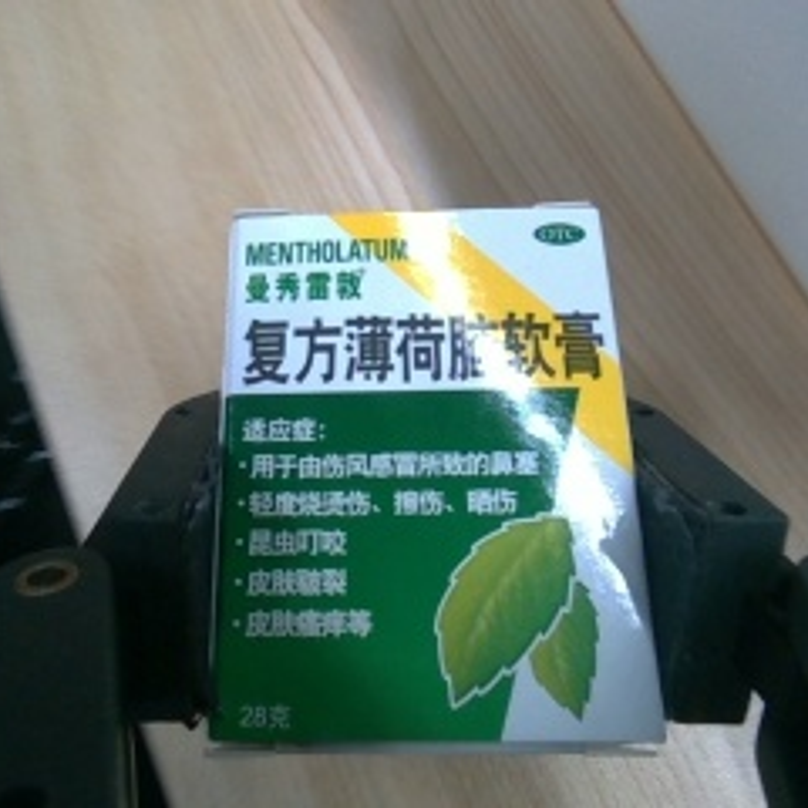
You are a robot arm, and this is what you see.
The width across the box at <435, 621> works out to 1.9 inches.
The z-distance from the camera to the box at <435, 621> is 3.2 inches.
